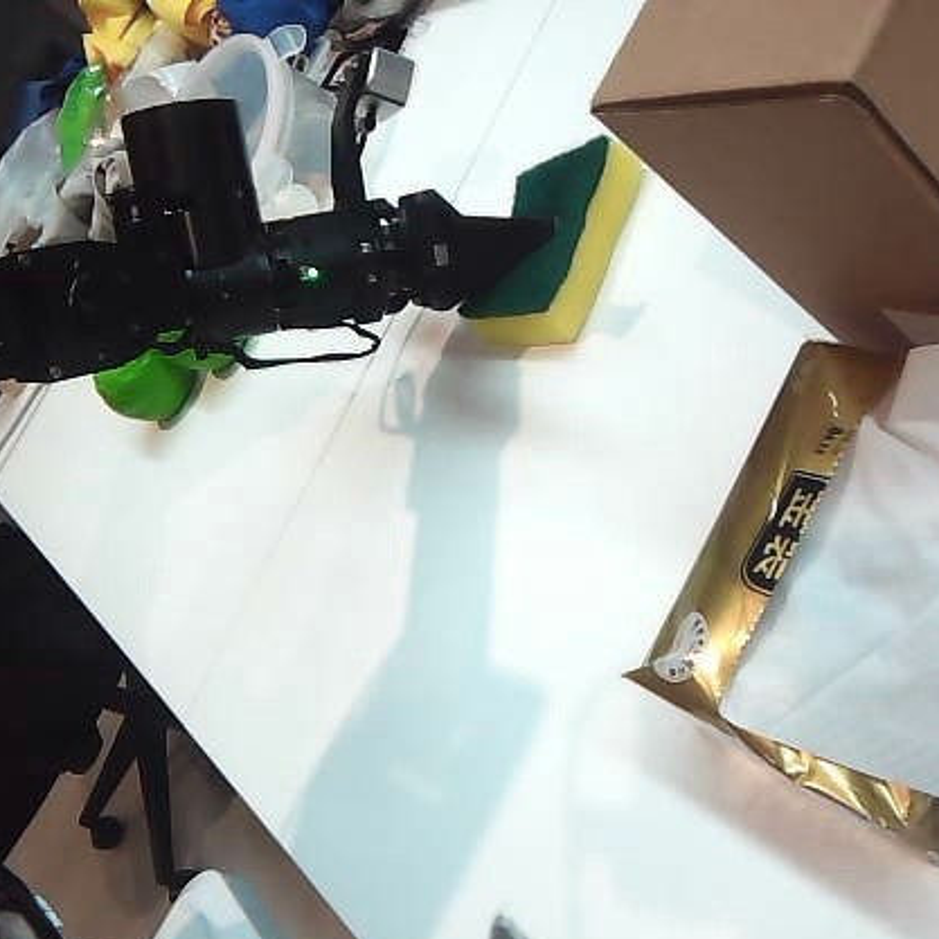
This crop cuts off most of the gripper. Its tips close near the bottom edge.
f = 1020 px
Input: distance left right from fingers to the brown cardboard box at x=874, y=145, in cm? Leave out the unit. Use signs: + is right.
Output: 12.0
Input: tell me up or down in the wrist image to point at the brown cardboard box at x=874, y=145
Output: up
